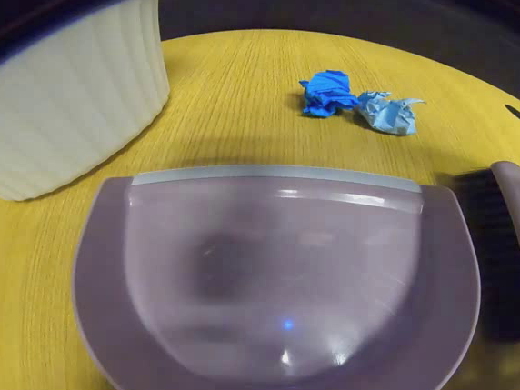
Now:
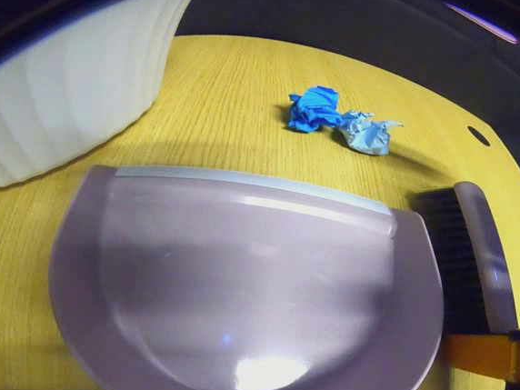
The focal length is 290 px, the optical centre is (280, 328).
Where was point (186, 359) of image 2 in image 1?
[198, 353]
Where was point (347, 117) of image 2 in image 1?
[363, 98]
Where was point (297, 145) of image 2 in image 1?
[315, 131]
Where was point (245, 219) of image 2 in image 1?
[263, 211]
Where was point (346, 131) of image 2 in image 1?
[365, 112]
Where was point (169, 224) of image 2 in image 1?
[182, 223]
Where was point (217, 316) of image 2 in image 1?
[229, 311]
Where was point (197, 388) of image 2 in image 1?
[215, 385]
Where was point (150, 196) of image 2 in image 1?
[168, 197]
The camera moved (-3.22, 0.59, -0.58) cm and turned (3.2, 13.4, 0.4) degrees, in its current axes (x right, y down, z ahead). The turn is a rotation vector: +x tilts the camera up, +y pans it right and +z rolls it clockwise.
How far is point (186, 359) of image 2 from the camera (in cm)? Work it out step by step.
Match in image 1: (198, 353)
Lens distortion: too large to triangulate
Depth by eye ≈ 15.3 cm
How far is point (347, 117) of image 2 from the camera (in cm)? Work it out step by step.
Match in image 1: (363, 98)
Lens distortion: too large to triangulate
Depth by eye ≈ 19.6 cm
